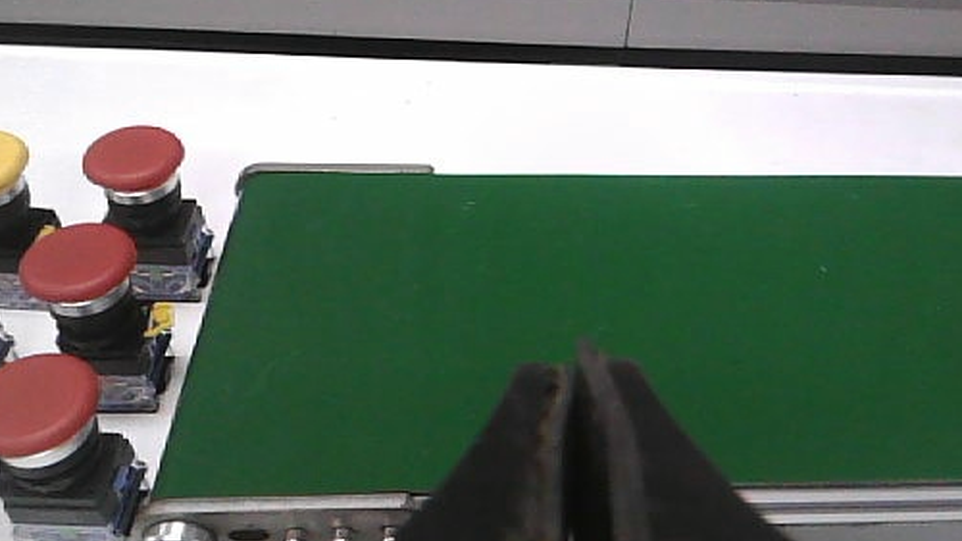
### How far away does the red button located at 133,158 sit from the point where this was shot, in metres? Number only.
0.38

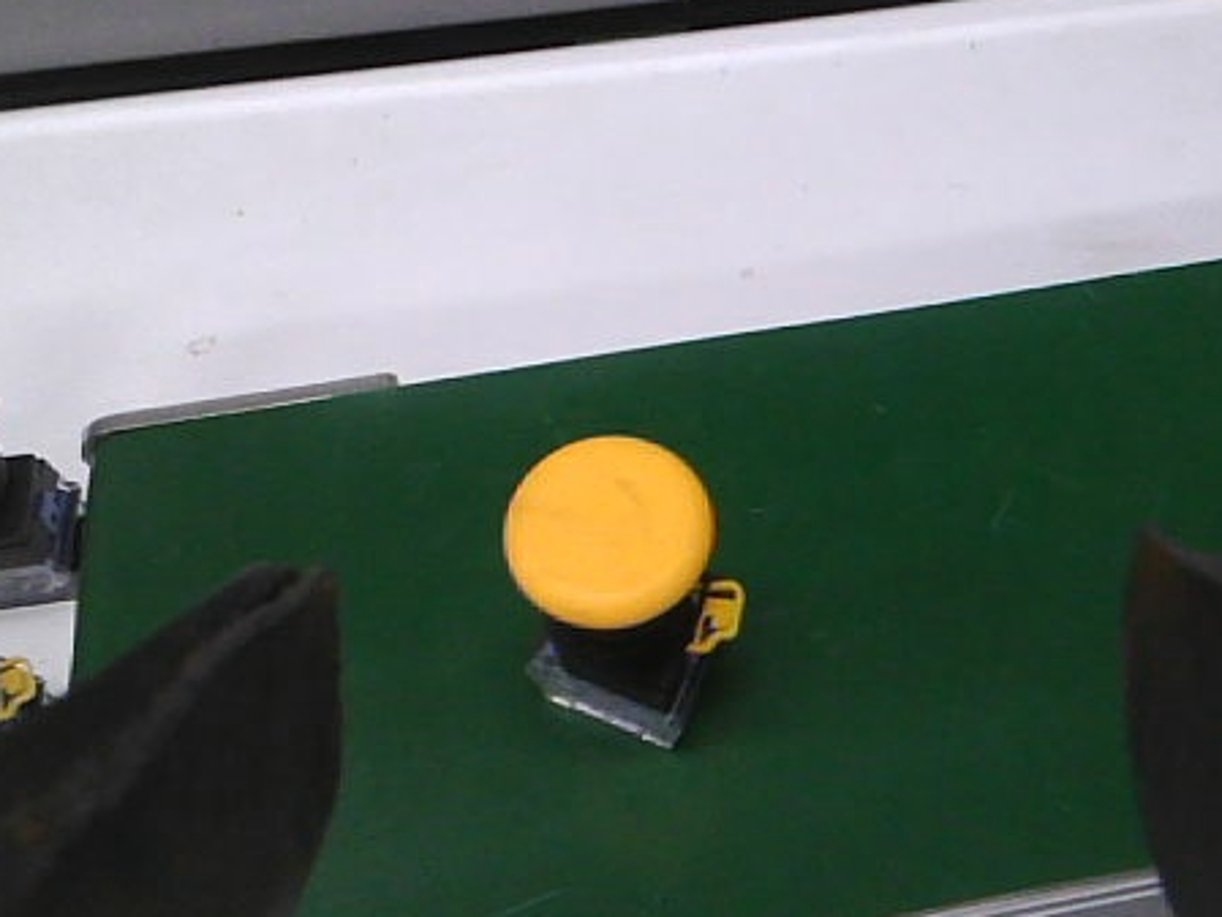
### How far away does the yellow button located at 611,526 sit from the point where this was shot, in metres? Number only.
0.25

